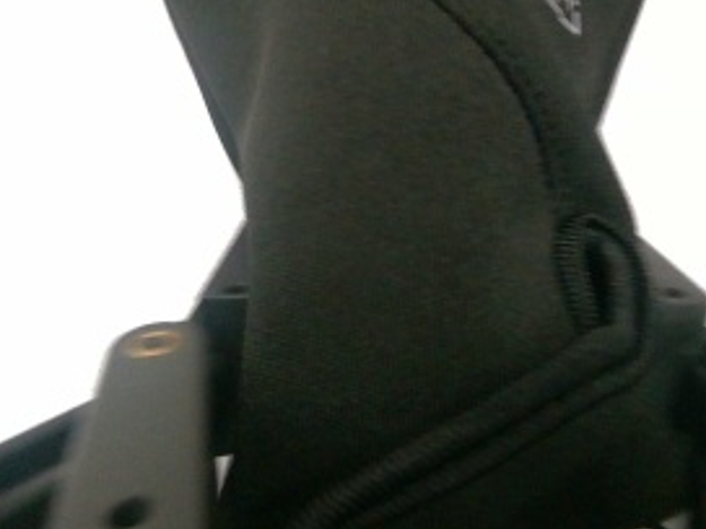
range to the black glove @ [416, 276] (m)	0.07
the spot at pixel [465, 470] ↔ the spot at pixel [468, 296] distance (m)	0.02
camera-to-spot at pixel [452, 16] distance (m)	0.08
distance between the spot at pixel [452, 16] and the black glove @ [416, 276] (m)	0.04
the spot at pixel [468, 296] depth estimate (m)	0.07
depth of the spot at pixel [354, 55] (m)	0.08
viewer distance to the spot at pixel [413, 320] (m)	0.07
